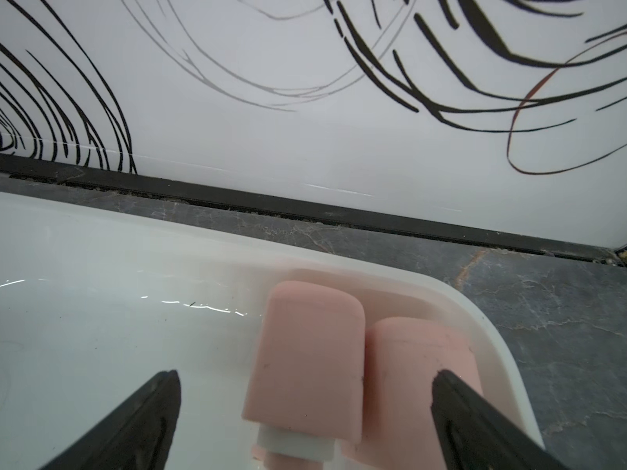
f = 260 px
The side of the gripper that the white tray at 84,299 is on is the left.
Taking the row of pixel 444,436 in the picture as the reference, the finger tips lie above it.
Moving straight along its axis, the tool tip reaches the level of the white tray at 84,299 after 83 millimetres.
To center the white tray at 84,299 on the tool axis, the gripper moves 158 millimetres to the left and 34 millimetres down.
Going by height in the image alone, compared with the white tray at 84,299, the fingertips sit lower.
